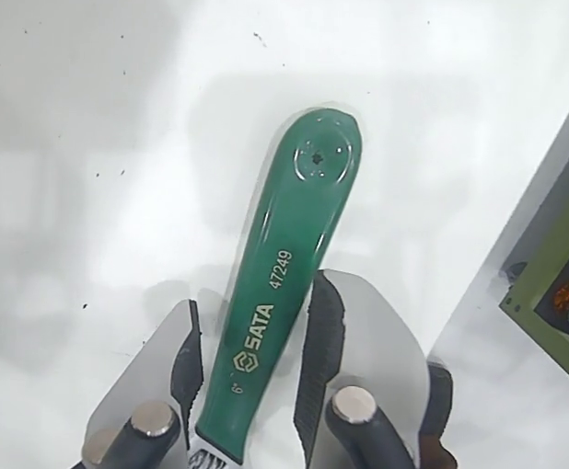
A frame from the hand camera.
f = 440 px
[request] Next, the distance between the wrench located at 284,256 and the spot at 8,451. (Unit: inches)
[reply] 5.2 in
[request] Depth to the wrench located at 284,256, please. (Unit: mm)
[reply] Somewhere near 118 mm.
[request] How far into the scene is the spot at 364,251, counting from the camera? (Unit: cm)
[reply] It's 12.6 cm away.
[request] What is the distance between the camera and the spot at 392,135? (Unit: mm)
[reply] Maybe 118 mm.
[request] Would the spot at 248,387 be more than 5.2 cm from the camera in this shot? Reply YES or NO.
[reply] YES
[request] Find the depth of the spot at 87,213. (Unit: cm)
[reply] 12.4 cm or so.
